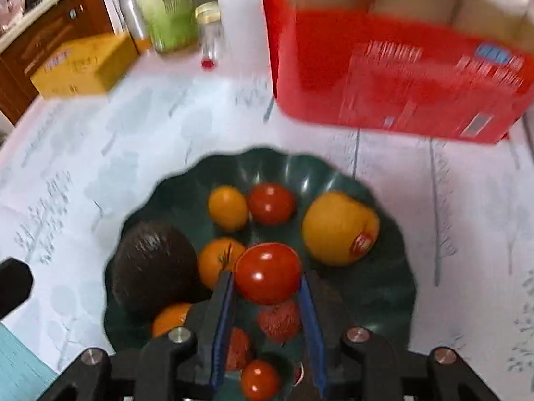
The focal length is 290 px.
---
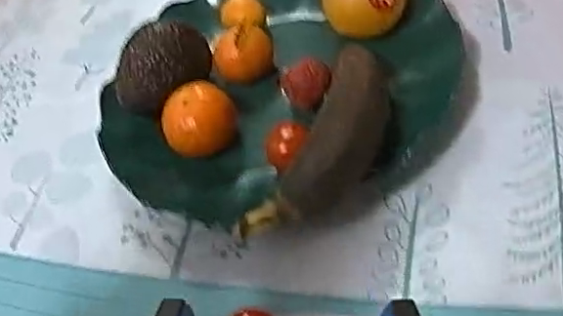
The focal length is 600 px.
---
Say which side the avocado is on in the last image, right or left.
left

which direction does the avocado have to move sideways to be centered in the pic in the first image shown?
right

